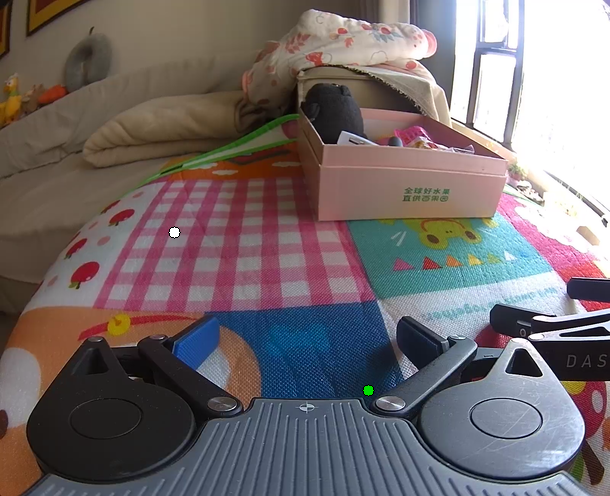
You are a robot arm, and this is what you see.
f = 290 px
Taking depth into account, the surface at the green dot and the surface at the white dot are 0.194 m apart.
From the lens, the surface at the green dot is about 0.126 m away.
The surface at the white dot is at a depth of 0.226 m.
